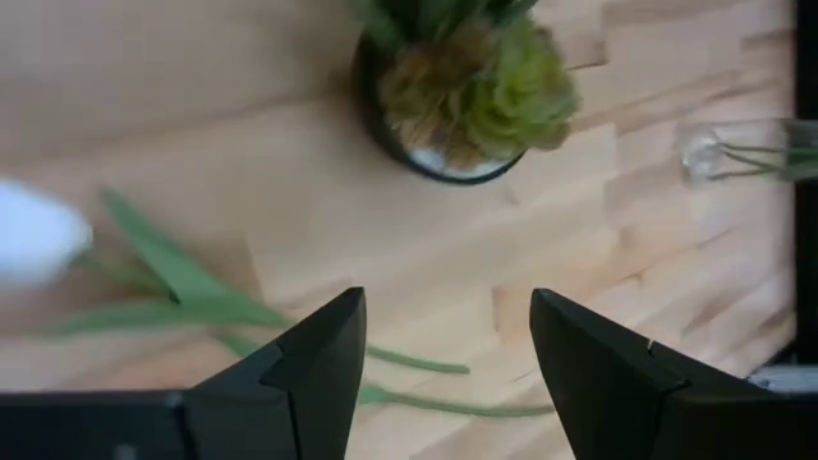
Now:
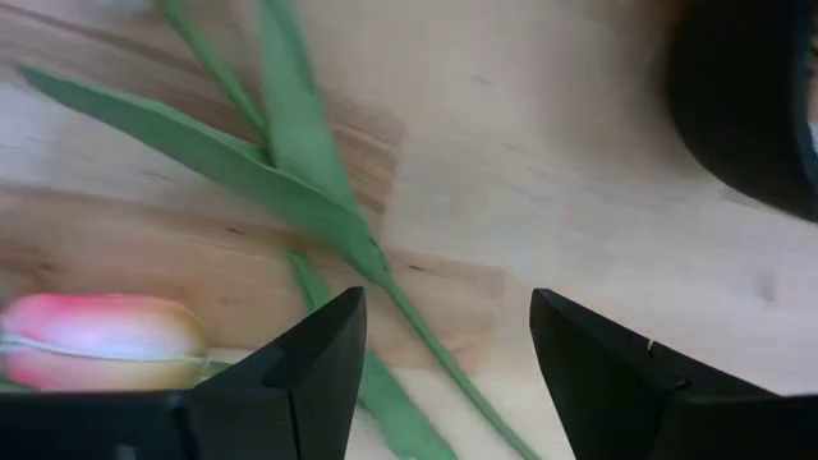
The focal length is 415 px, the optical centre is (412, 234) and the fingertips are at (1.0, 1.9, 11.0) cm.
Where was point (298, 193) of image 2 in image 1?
[201, 305]
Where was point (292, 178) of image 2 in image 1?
[192, 300]
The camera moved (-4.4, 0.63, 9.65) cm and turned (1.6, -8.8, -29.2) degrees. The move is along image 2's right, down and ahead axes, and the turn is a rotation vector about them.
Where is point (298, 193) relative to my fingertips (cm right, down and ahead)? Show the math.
In image 1: (201, 305)
Lens distortion: small, but the shift is too small to rely on once the turn is undone
Estimated depth ≈ 13.7 cm
Right of the camera = (x - centre x) × depth / focal length = (298 - 412) × 13.7 / 415 = -3.8 cm
Down from the camera = (y - centre y) × depth / focal length = (193 - 234) × 13.7 / 415 = -1.4 cm
From the fingertips = (right, down, depth) - fingertips = (-3.8, -1.4, 13.7) - (1.0, 1.9, 11.0) = (-4.8, -3.3, 2.7) cm
Between the fingers? no
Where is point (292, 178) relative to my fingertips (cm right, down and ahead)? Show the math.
In image 1: (192, 300)
Lens distortion: small
With the camera's turn undone = (192, 300) rotated by (-1.6, 8.8, 29.2) degrees = (259, 214)
Shift in y = 214 - 178 = 36 px
Pixels from centre = 214 - 234 = -20 px
Depth = (focal length × move down - pixels from centre × move ahead) / shift = (415 × 0.63 - (-20) × 9.65) / 36 = (261.45 - (-193)) / 36 = 454.45 / 36 = 12.6 cm
Right of the camera = (x - centre x) × depth / focal length = (292 - 412) × 12.6 / 415 = -3.6 cm
Down from the camera = (y - centre y) × depth / focal length = (178 - 234) × 12.6 / 415 = -1.7 cm
From the fingertips = (right, down, depth) - fingertips = (-3.6, -1.7, 12.6) - (1.0, 1.9, 11.0) = (-4.6, -3.6, 1.6) cm
Between the fingers? no
